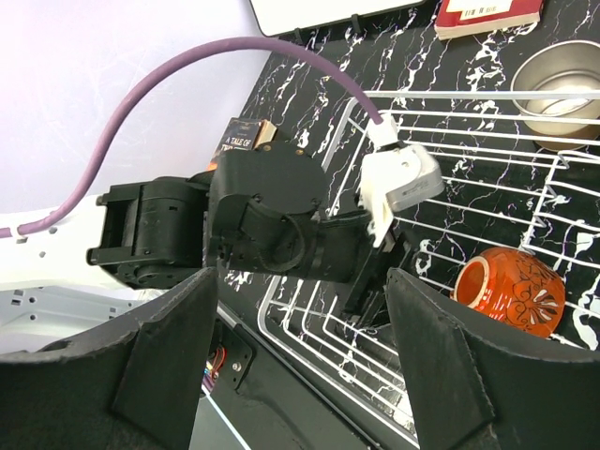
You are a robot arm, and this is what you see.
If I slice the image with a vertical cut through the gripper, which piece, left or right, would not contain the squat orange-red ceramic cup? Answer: left
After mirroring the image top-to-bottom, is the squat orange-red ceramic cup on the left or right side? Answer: right
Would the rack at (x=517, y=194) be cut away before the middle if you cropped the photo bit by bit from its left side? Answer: no
